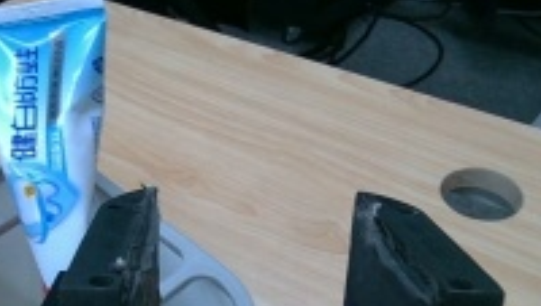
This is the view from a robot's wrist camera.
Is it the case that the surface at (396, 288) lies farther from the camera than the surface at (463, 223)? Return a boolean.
False
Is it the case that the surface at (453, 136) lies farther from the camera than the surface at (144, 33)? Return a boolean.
False
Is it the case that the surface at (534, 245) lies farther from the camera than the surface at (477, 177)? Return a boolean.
False
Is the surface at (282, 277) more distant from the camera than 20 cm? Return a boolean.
True
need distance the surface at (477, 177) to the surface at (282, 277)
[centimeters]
16.0 cm
